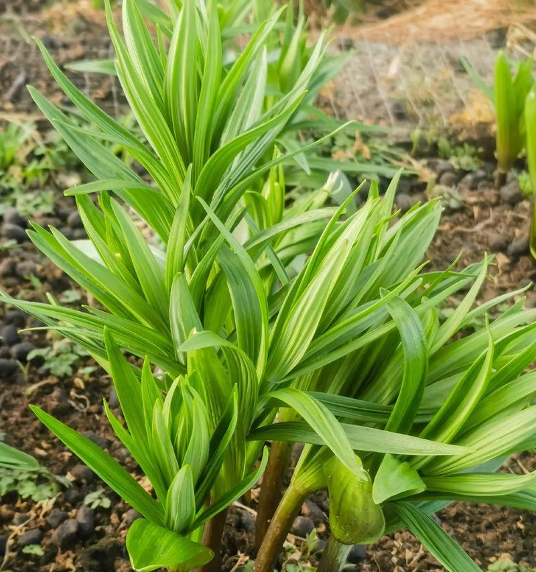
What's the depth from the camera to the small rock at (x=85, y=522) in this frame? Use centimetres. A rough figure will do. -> 60 centimetres
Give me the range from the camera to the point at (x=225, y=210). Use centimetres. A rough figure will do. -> 53 centimetres
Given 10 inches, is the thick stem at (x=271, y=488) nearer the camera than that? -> no
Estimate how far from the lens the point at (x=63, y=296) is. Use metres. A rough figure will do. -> 0.76 metres
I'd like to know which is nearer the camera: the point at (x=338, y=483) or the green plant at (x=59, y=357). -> the point at (x=338, y=483)
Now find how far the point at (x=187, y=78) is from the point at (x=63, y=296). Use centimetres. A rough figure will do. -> 28 centimetres
